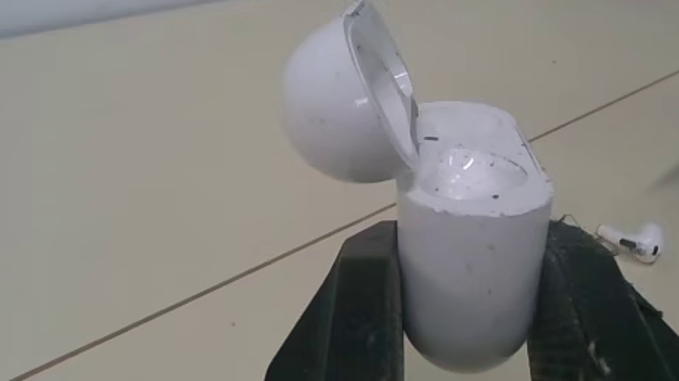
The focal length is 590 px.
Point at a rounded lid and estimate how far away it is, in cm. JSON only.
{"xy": [349, 94], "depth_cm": 6.9}
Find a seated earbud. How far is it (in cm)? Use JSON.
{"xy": [644, 246], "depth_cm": 26.1}
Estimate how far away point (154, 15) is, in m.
0.555
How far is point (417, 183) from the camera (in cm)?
7.5
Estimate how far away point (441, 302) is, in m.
0.076
